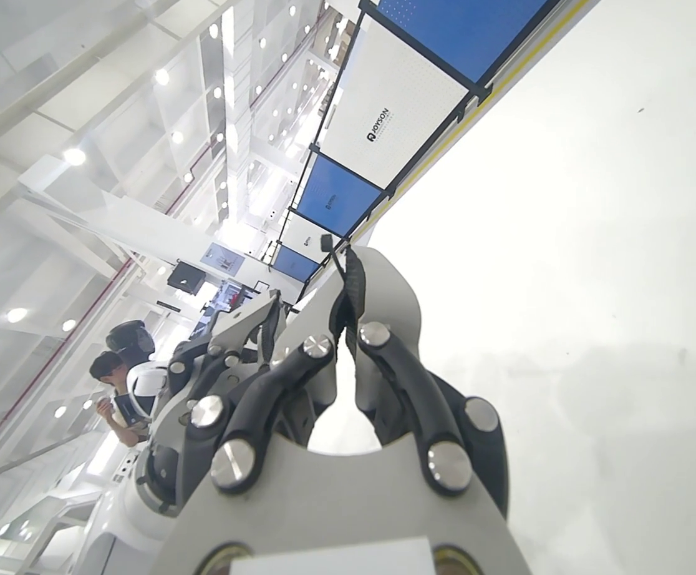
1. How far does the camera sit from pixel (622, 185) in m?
0.18
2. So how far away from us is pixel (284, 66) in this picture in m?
5.88
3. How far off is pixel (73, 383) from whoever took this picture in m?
5.12
